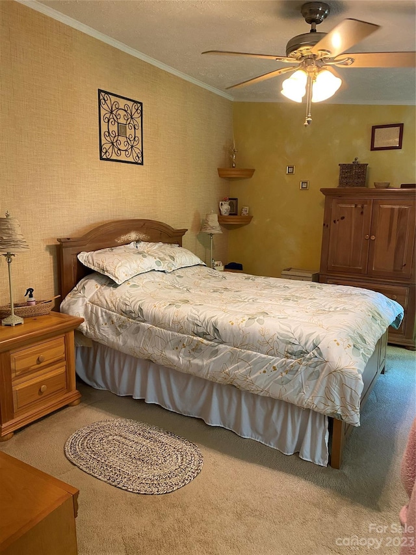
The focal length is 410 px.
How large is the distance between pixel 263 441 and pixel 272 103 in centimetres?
381

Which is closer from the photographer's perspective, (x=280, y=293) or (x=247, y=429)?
(x=247, y=429)

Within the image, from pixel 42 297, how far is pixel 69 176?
0.93 meters

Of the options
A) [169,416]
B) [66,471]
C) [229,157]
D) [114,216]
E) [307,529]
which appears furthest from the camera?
[229,157]

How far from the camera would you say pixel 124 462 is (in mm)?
2178

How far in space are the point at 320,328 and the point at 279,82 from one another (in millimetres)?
2867

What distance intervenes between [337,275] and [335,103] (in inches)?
74.0

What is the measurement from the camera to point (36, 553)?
1255 mm

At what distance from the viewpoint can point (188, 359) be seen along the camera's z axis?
246cm

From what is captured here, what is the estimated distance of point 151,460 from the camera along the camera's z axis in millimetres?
2188

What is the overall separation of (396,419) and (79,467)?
200 centimetres

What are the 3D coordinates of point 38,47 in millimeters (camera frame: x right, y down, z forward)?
(-1161, -1572, 2775)

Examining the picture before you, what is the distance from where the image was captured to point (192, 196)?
4.45m

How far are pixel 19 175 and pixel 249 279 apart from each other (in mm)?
1985

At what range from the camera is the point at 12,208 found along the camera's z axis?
273cm

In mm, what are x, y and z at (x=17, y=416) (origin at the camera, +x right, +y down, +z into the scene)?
(-1132, 821, 2410)

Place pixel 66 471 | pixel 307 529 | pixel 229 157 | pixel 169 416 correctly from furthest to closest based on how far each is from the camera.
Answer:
pixel 229 157 > pixel 169 416 > pixel 66 471 > pixel 307 529

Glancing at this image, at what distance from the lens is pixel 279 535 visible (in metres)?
1.73

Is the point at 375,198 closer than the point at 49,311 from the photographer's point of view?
No

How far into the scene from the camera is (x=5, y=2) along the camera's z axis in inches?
101

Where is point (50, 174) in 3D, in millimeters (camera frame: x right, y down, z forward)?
(-1146, -752, 2955)

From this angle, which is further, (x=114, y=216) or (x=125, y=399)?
(x=114, y=216)

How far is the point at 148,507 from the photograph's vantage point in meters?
1.87
